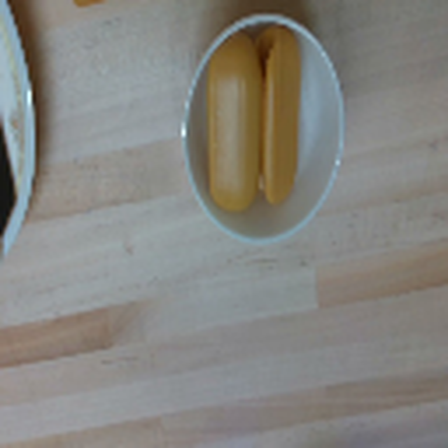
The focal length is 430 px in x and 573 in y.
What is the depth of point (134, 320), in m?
0.41
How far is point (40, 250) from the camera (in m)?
0.39
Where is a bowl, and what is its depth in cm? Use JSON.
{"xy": [320, 145], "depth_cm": 32.4}
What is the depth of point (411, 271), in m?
0.39
